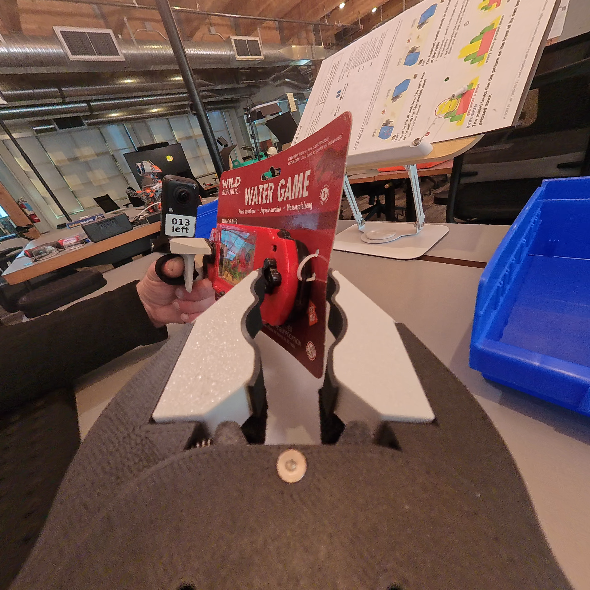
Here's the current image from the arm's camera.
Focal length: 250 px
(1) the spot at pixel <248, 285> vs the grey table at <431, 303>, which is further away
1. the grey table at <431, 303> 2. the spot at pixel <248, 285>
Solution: 1
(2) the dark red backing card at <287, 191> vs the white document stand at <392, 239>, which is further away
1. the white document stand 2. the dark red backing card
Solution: 1
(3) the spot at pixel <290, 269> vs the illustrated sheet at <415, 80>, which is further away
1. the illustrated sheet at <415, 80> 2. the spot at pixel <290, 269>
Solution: 1
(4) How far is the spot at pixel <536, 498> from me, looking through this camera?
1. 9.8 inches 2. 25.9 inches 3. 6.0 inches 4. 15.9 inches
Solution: 3
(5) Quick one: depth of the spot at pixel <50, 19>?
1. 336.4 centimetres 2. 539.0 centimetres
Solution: 1
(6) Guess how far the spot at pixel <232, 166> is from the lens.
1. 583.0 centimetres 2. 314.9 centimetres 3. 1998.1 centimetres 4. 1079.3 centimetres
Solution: 2
